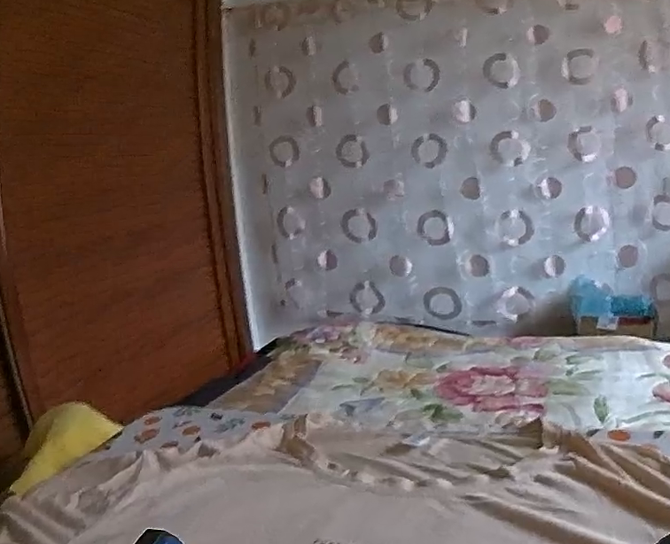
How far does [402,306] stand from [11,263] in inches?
65.05

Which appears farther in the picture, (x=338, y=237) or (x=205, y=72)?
(x=338, y=237)

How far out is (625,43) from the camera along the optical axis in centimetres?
174.6

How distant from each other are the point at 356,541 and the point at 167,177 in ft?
3.607

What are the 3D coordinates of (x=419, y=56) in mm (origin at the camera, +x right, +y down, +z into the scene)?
(303, -869, 2044)

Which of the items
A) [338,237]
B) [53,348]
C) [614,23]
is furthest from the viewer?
[338,237]

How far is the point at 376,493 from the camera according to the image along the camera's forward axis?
0.371 metres

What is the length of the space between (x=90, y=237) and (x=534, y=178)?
1.585 meters

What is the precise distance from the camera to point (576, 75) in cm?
184.4

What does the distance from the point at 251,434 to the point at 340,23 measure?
2.039 metres

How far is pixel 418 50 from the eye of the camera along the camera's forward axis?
6.697 feet

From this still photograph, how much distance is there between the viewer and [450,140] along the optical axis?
6.763ft

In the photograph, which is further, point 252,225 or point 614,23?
point 252,225

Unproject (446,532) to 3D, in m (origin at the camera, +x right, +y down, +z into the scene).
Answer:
(0.068, 0.165, 0.313)

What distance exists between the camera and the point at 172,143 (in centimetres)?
126.7

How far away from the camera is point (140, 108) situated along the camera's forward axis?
115.7 centimetres

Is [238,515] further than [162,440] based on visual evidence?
No

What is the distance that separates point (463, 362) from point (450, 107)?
1.128 meters

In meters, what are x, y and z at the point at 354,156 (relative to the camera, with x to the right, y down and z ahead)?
(0.068, -0.474, 2.205)

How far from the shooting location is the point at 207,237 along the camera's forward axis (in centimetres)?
140.8

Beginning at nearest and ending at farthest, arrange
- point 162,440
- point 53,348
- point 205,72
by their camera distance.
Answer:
1. point 162,440
2. point 53,348
3. point 205,72

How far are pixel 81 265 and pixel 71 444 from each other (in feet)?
1.538

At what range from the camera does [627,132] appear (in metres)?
1.806
